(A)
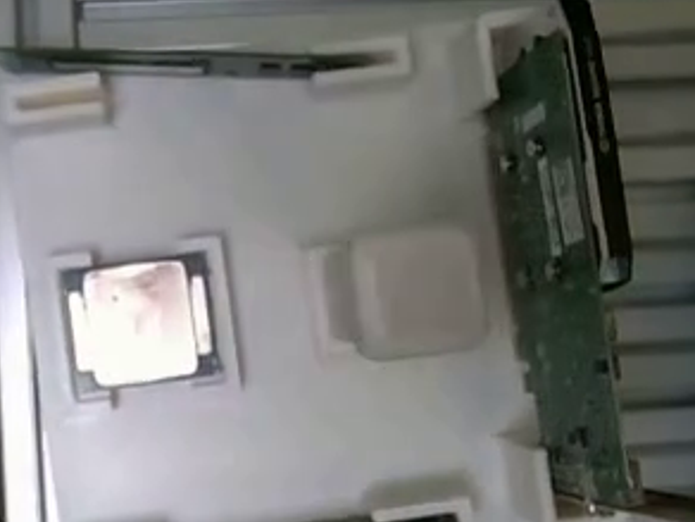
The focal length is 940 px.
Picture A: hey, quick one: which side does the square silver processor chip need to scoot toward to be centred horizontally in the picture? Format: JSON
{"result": "right"}
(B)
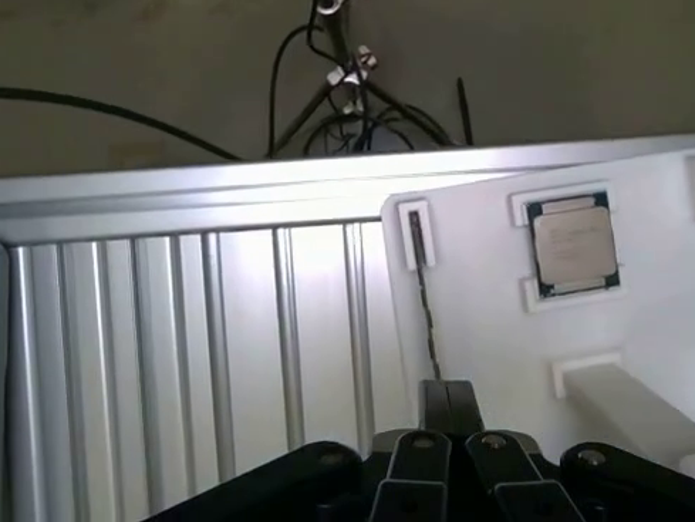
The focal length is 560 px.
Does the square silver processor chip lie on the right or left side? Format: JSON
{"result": "right"}
